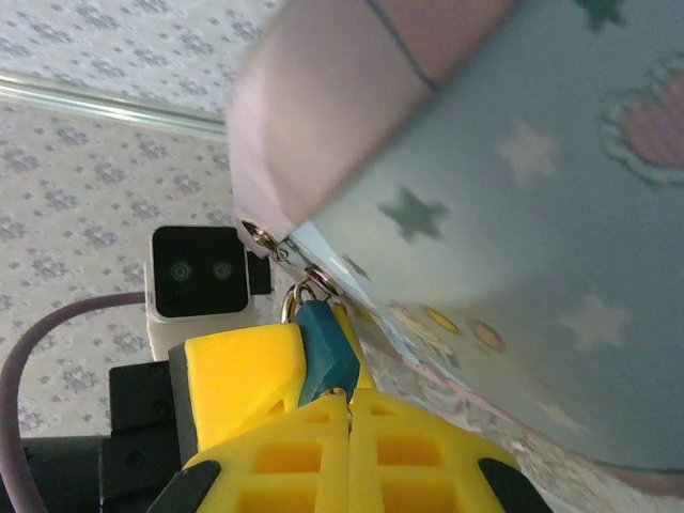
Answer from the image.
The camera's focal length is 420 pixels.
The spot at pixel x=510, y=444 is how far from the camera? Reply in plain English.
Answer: About 205 mm.
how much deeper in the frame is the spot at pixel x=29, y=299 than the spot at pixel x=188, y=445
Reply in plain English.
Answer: 532 mm more distance.
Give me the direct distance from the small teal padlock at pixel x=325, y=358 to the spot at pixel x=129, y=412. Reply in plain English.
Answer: It comes to 94 mm.
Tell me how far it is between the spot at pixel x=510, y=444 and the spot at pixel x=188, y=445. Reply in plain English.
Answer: Estimated: 158 mm.
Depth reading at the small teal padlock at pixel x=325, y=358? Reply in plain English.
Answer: About 99 mm from the camera.
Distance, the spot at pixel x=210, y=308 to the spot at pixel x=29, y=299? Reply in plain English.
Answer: About 636 mm apart.
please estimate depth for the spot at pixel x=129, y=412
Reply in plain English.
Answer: 149 mm from the camera.
